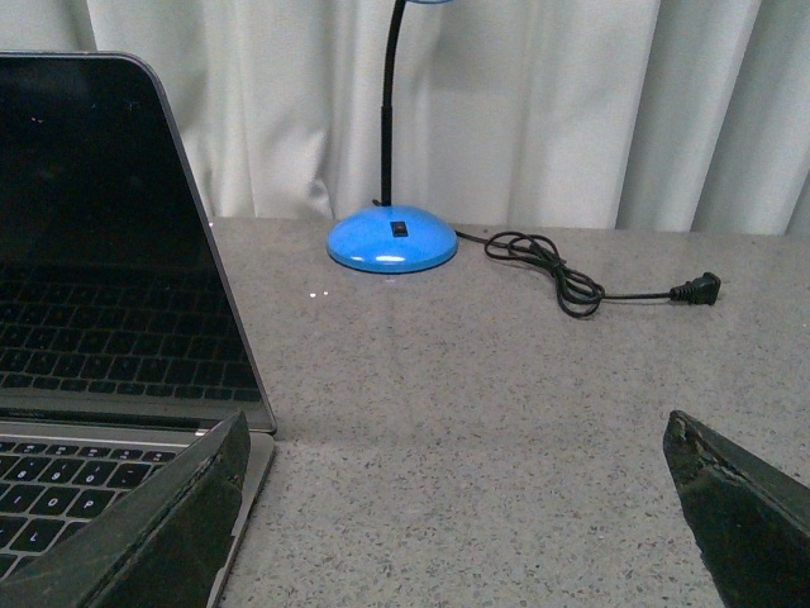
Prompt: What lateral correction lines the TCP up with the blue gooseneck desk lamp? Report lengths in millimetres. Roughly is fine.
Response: 29 left

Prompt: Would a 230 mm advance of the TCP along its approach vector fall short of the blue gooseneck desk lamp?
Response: yes

